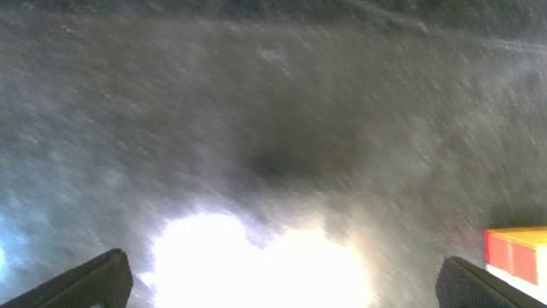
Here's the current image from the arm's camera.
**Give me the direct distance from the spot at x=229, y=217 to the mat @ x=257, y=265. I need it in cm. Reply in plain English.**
Estimated: 4.0 cm.

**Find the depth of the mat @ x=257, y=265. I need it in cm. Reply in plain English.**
23.7 cm from the camera.

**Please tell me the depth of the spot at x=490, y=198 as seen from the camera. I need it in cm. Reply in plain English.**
Approximately 24.1 cm.

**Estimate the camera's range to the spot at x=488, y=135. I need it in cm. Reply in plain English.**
24.2 cm, roughly.

